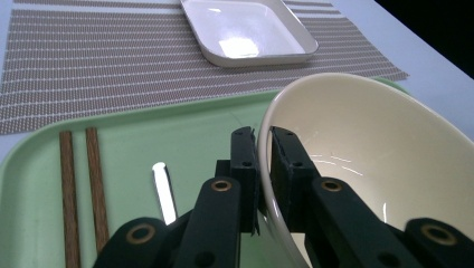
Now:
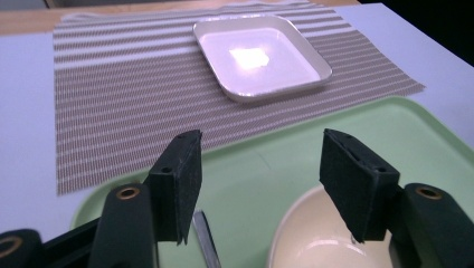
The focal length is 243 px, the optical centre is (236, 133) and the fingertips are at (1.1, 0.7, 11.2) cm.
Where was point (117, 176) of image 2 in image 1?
[70, 119]
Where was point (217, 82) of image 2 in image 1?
[198, 45]
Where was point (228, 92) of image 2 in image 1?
[208, 52]
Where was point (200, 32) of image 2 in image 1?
out of view
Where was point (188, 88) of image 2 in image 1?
[166, 47]
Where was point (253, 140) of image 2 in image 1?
[229, 100]
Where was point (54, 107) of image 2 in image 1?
[5, 46]
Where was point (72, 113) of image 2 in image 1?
[26, 55]
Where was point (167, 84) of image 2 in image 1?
[143, 40]
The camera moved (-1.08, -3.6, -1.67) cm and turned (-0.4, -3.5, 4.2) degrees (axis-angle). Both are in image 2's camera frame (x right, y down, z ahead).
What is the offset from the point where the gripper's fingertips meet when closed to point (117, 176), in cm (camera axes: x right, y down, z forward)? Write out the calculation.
Match in image 1: (70, 119)
Lens distortion: small
With the camera's turn undone = (70, 119) rotated by (0.4, 3.5, -4.2) degrees = (90, 129)
Shift in y = 129 - 176 = -47 px
Pixels from centre = 129 - 133 = -4 px
Depth = (focal length * move down - pixels from centre * move ahead) / shift = (243 * (-3.6) - (-4) * (-1.67)) / (-47) = (-874.8 - 6.68) / (-47) = -881.48 / (-47) = 18.8 cm
Right of the camera = (x - centre x) * depth / focal length = (117 - 236) * 18.8 / 243 = -9.2 cm
Down from the camera = (y - centre y) * depth / focal length = (176 - 133) * 18.8 / 243 = 3.3 cm
Offset = (right, down, depth) - fingertips = (-9.2, 3.3, 18.8) - (1.1, 0.7, 11.2) = (-10.3, 2.6, 7.6) cm
Between the fingers? no
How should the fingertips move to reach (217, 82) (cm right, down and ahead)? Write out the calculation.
Match in image 1: (198, 45)
Lens distortion: small
With the camera's turn undone = (198, 45) rotated by (0.4, 3.5, -4.2) degrees = (207, 46)
Shift in y = 46 - 82 = -36 px
Pixels from centre = 46 - 133 = -87 px
Depth = (focal length * move down - pixels from centre * move ahead) / shift = (243 * (-3.6) - (-87) * (-1.67)) / (-36) = (-874.8 - 145.29) / (-36) = -1020.09 / (-36) = 28.3 cm
Right of the camera = (x - centre x) * depth / focal length = (217 - 236) * 28.3 / 243 = -2.2 cm
Down from the camera = (y - centre y) * depth / focal length = (82 - 133) * 28.3 / 243 = -5.9 cm
Offset = (right, down, depth) - fingertips = (-2.2, -5.9, 28.3) - (1.1, 0.7, 11.2) = (-3.3, -6.6, 17.1) cm
Between the fingers? no
